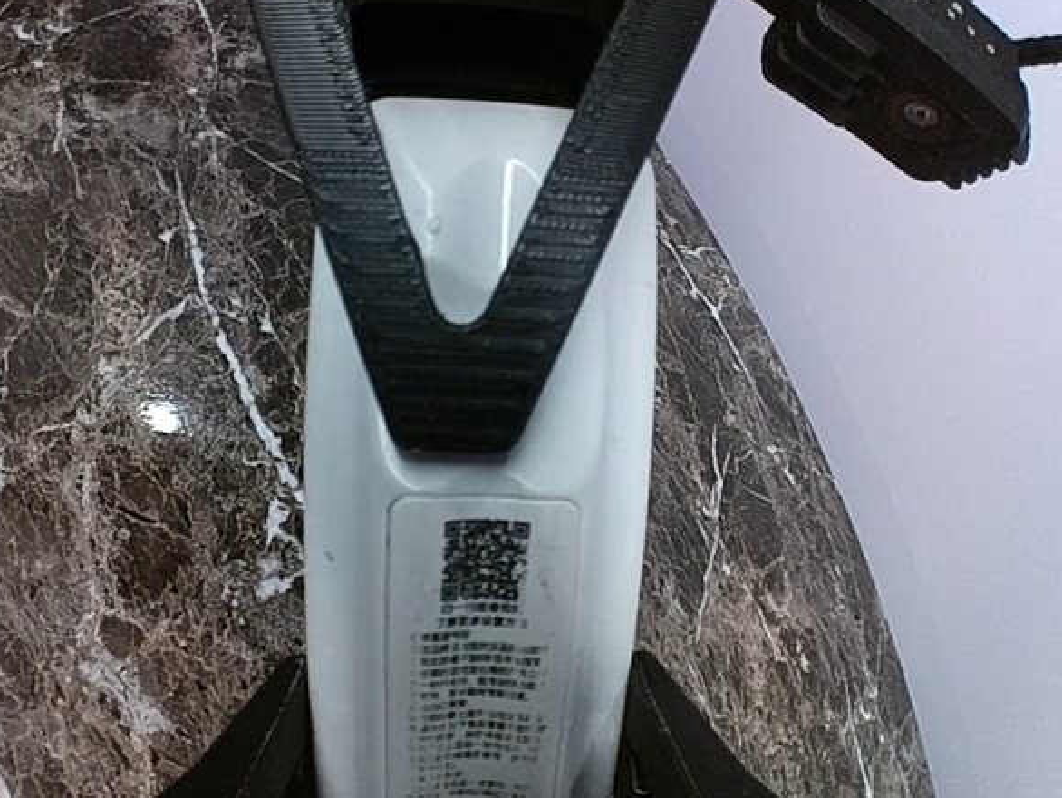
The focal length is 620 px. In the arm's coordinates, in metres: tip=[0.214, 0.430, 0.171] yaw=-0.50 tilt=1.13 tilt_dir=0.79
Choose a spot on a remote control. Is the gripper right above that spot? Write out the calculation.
Remote control: at (479, 659)
Spot straight below the gripper: (467, 685)
Gap right in the image ≈ -0.011 m
Gap up in the image ≈ 0.001 m
Image right, in the arm's axes = (cos(yaw), sin(yaw)) = (cos(-0.50), sin(-0.50)) = (0.878, -0.479)
Image up, in the arm's axes = (-sin(yaw), cos(yaw)) = (0.479, 0.878)
Move = gap right · image right + gap up · image up = -0.011 · (0.878, -0.479) + 0.001 · (0.479, 0.878) = (-0.009, 0.006) m
Goal = tip + move = (0.214, 0.430) + (-0.009, 0.006) = (0.205, 0.436) m
Distance to move = √((-0.009)² + 0.006²) = 0.011 m
Lined up (within 0.02 m)? 0.011 < 0.02, so yes
